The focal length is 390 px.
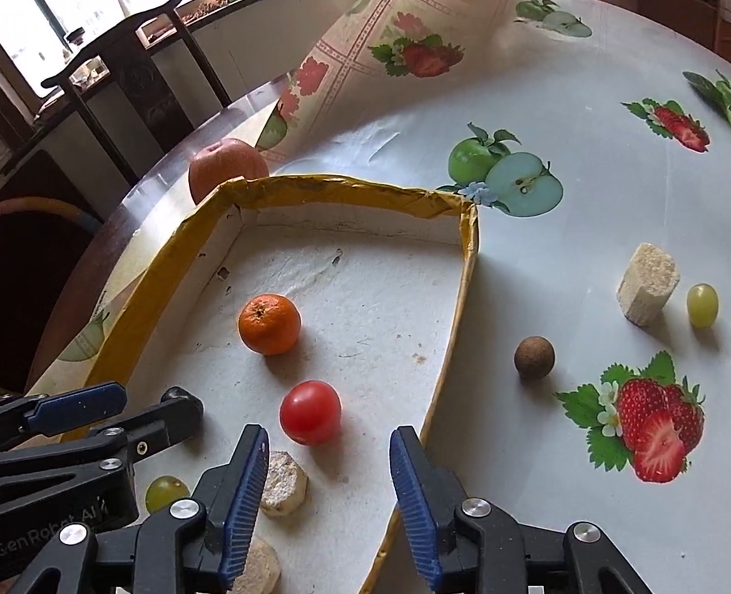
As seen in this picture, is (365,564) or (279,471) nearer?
(365,564)

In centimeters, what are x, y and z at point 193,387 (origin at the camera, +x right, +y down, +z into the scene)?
(-10.7, 5.5, 21.8)

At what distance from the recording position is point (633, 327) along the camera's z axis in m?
0.184

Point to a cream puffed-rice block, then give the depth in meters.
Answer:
(646, 282), 0.166 meters

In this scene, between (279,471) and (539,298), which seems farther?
(539,298)

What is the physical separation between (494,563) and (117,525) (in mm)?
95

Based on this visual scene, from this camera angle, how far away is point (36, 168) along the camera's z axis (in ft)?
2.554

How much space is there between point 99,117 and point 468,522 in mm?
1210

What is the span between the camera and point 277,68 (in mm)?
1106

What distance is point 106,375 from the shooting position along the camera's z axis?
0.192 m

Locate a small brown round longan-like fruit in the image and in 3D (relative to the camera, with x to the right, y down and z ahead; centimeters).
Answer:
(534, 358), at (8.2, 2.7, 17.0)

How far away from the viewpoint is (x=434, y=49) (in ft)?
1.107

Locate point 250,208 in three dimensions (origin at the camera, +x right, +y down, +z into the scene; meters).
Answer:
(-0.083, -0.066, 0.268)

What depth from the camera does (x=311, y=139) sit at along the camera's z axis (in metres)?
0.342

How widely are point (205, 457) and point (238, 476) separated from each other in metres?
0.128

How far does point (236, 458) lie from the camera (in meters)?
0.092

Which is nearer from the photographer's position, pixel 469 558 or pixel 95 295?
pixel 469 558

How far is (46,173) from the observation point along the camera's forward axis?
0.807 m

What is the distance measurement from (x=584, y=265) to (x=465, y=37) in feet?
0.933
